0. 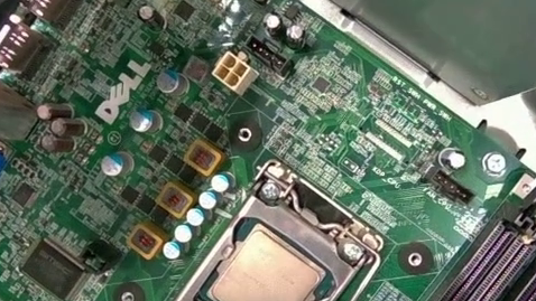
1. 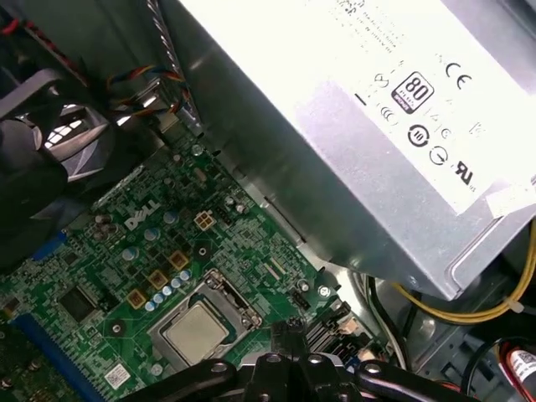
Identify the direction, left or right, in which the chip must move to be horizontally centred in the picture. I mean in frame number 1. right
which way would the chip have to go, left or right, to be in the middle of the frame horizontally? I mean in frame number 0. right
